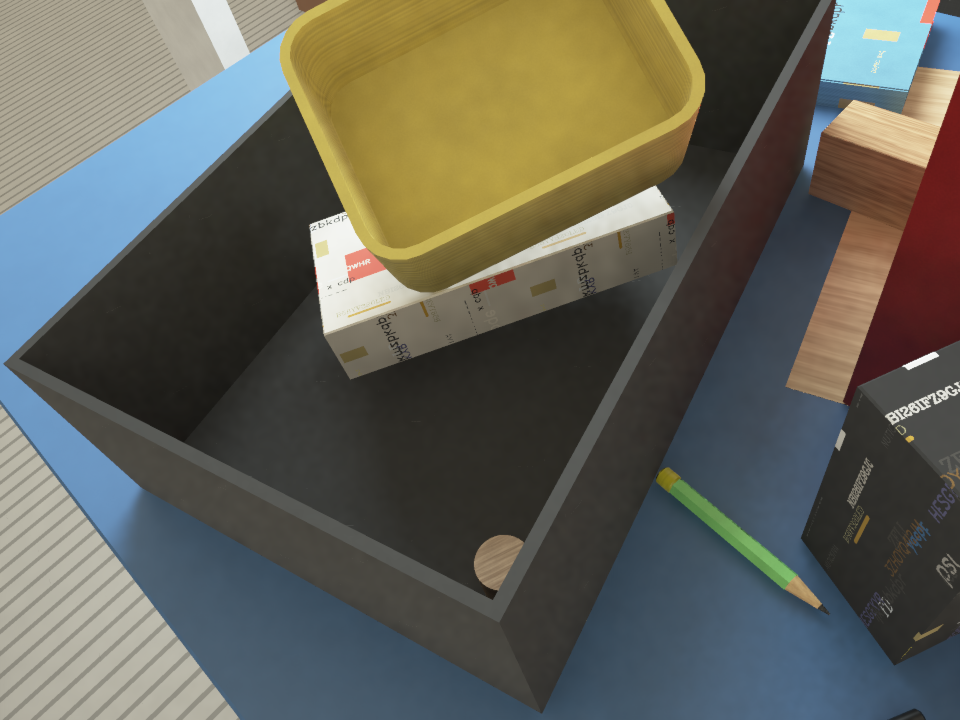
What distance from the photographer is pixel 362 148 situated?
39.3 cm

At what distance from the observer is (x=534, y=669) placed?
0.29 m

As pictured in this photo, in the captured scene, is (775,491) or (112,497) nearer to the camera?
(775,491)

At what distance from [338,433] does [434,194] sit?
147mm

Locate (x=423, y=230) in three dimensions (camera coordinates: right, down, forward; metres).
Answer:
(-0.028, -0.065, 0.382)

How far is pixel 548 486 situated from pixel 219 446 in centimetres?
19.4

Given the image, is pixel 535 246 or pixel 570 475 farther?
pixel 535 246

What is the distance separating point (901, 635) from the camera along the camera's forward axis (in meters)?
0.30

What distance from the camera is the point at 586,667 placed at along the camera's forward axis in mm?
338

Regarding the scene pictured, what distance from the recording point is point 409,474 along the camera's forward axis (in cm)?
41.0

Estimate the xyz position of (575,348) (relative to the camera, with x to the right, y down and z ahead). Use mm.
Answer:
(55, -7, 441)

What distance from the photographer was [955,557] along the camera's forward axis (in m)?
0.24

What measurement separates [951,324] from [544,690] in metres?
0.22

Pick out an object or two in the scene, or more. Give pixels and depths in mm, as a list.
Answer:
- bin (488, 119): 386 mm

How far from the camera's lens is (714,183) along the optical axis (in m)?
0.50

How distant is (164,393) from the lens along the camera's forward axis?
0.43 m

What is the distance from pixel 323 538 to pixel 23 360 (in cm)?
18.0

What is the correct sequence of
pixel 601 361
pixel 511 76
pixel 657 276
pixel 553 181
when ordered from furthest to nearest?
1. pixel 657 276
2. pixel 601 361
3. pixel 511 76
4. pixel 553 181
